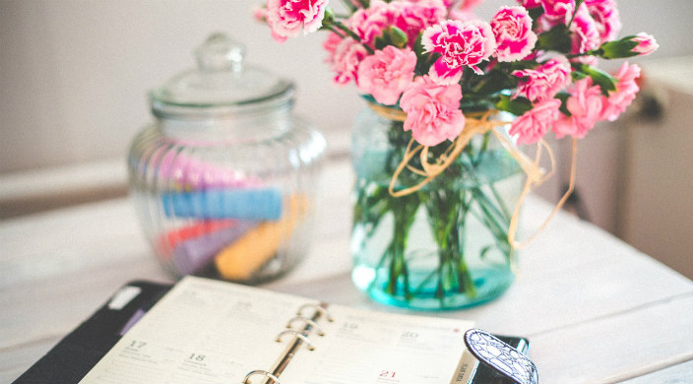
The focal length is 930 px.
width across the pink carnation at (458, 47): 4.5 cm.
